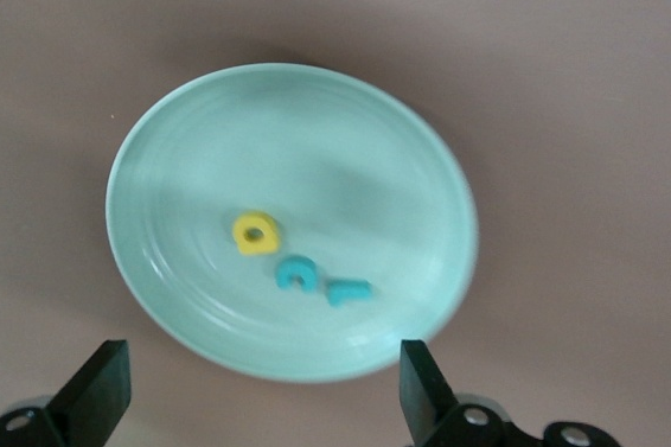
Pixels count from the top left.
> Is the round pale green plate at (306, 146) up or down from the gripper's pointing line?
Move the gripper up.
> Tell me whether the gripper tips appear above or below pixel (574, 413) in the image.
The gripper tips appear above pixel (574, 413) in the image.
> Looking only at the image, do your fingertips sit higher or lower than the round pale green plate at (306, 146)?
The fingertips are lower in the image.
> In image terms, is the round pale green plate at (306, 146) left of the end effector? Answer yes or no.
no
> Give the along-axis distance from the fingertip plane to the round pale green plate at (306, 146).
The round pale green plate at (306, 146): 88 millimetres.
